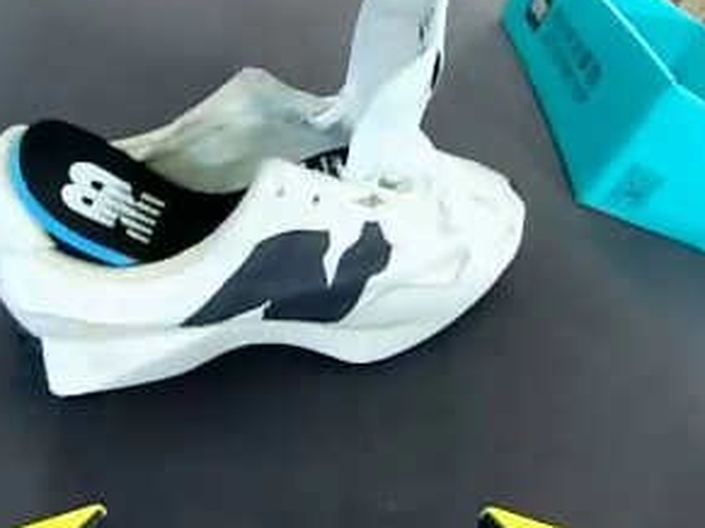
[request] Could you estimate how far the spot at pixel [37, 284] is from the camera (cm)? Roughly is fine.
[reply] 16 centimetres
[request] Camera-to-spot at pixel [374, 158] range (cm)? Roughly is fine.
[reply] 19 centimetres
[request] Check whether the spot at pixel [621, 153] lies at a greater depth than the spot at pixel [117, 190]. True or false?
[reply] true
[request] Which of the spot at pixel [383, 299] or the spot at pixel [153, 485] is the shorter distance from the camera?
[reply] the spot at pixel [153, 485]
[request] What's the range from the camera to the spot at pixel [35, 415] (cm)? Roughly is fine.
[reply] 20 centimetres
[request] What distance is there between the spot at pixel [35, 415] and the spot at pixel [153, 485] (cm)? Roughly is fine.
[reply] 7 centimetres
